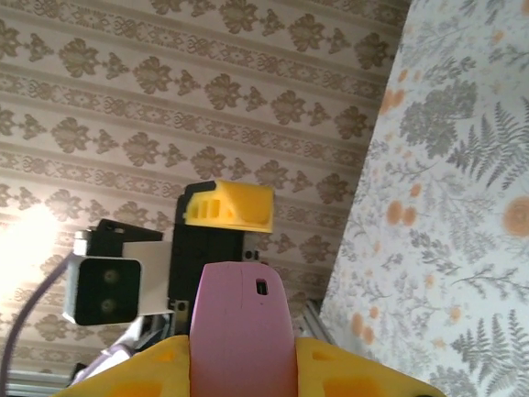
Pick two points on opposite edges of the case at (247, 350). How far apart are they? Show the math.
Physical size ≈ 2.4 cm
Endpoints: (190, 352), (295, 350)
Size in pixels = √((295 − 190)² + (352 − 350)²) = 105 px
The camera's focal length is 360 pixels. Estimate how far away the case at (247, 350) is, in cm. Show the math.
Depth = focal length × physical size / size in pixels = 360 × 2.4 / 105 = 8.2 cm
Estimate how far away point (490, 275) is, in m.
0.376
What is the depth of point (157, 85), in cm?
68.2
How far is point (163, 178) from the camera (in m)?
0.731
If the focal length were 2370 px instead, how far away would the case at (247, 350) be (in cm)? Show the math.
Depth = focal length × physical size / size in pixels = 2370 × 2.4 / 105 = 54.2 cm
